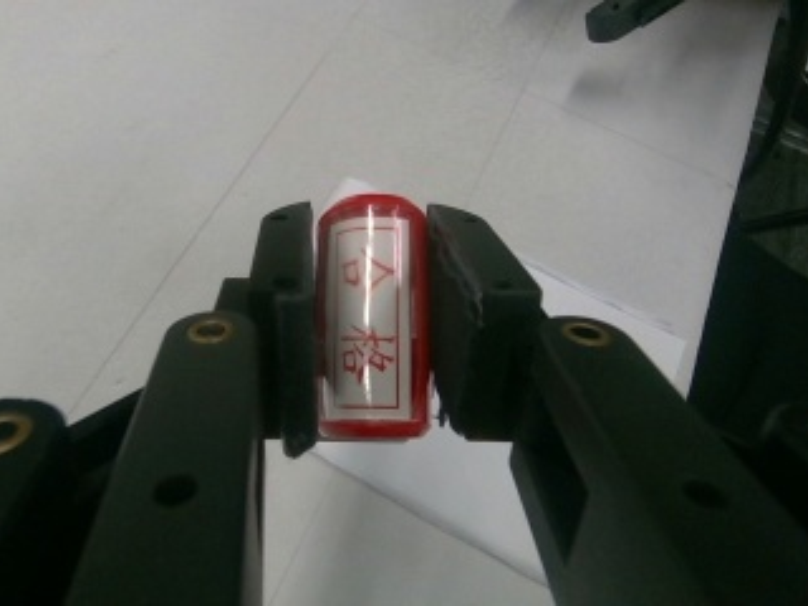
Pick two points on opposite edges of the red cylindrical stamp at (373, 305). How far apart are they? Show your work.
Real size ≈ 4.7 cm
Opposite edges: (373, 193), (373, 440)
Size in pixels = 440 - 193 = 247 px
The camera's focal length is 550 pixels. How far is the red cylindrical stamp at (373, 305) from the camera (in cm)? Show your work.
Depth = focal length × real size / size in pixels = 550 × 4.7 / 247 = 10.5 cm
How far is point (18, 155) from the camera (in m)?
0.23
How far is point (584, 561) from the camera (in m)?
0.07
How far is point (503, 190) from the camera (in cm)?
24.1
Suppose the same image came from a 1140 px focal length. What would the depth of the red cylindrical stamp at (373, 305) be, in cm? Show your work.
Depth = focal length × real size / size in pixels = 1140 × 4.7 / 247 = 21.7 cm
